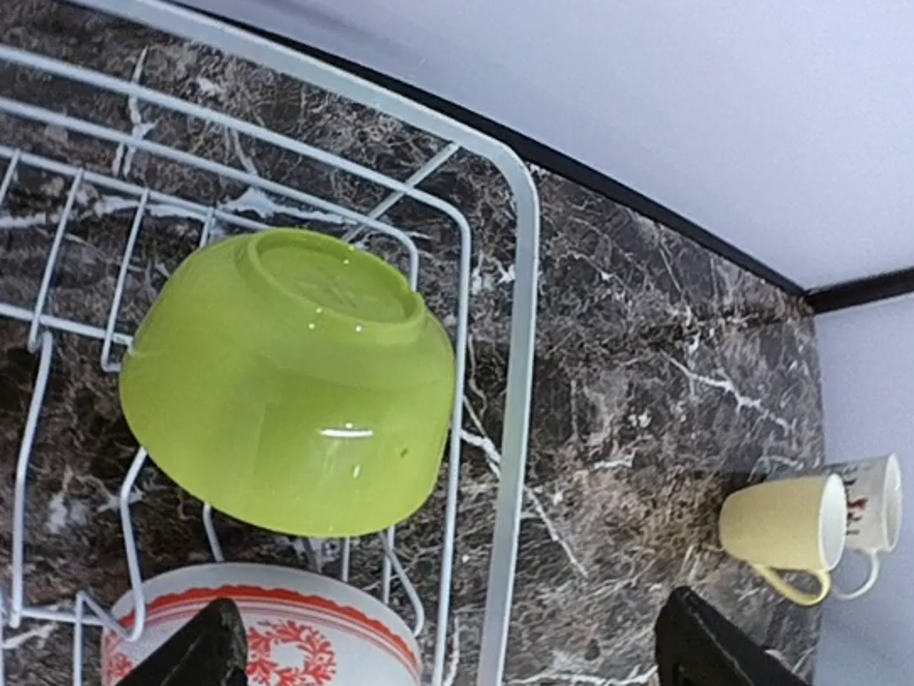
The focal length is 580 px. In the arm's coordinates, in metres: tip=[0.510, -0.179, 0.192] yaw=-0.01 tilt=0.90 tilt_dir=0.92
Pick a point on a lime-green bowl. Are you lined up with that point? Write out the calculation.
Lime-green bowl: pixel (288, 377)
Going straight down, the gripper lands at: (289, 567)
Offset right in the picture ≈ -0.012 m
Offset up in the picture ≈ 0.052 m
Picture right, in the arm's axes = (cos(yaw), sin(yaw)) = (cos(-0.01), sin(-0.01)) = (1.000, -0.010)
Picture up, in the arm's axes = (-sin(yaw), cos(yaw)) = (0.010, 1.000)
Move = offset right × picture right + offset up × picture up = -0.012 × (1.000, -0.010) + 0.052 × (0.010, 1.000) = (-0.011, 0.052) m
Goal = tip + move = (0.510, -0.179) + (-0.011, 0.052) = (0.499, -0.127) m
Distance to move = √((-0.011)² + 0.052²) = 0.053 m
Lined up (within 0.02 m)? 0.053 ≥ 0.02, so no
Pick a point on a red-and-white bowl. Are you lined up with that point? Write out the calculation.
Red-and-white bowl: pixel (331, 658)
Going straight down, the gripper lands at: (289, 567)
Offset right in the picture ≈ 0.006 m
Offset up in the picture ≈ -0.024 m
Picture right, in the arm's axes = (cos(yaw), sin(yaw)) = (cos(-0.01), sin(-0.01)) = (1.000, -0.010)
Picture up, in the arm's axes = (-sin(yaw), cos(yaw)) = (0.010, 1.000)
Move = offset right × picture right + offset up × picture up = 0.006 × (1.000, -0.010) + (-0.024) × (0.010, 1.000) = (0.006, -0.024) m
Goal = tip + move = (0.510, -0.179) + (0.006, -0.024) = (0.516, -0.203) m
Distance to move = √(0.006² + (-0.024)²) = 0.025 m
Lined up (within 0.02 m)? 0.025 ≥ 0.02, so no
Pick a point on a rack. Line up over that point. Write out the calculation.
Rack: pixel (215, 218)
Going straight down, the gripper lands at: (289, 567)
Offset right in the picture ≈ -0.009 m
Offset up in the picture ≈ 0.141 m
Picture right, in the arm's axes = (cos(yaw), sin(yaw)) = (cos(-0.01), sin(-0.01)) = (1.000, -0.010)
Picture up, in the arm's axes = (-sin(yaw), cos(yaw)) = (0.010, 1.000)
Move = offset right × picture right + offset up × picture up = -0.009 × (1.000, -0.010) + 0.141 × (0.010, 1.000) = (-0.008, 0.141) m
Goal = tip + move = (0.510, -0.179) + (-0.008, 0.141) = (0.502, -0.038) m
Distance to move = √((-0.008)² + 0.141²) = 0.141 m
Lined up before the move (within 0.02 m)? 0.141 ≥ 0.02, so no
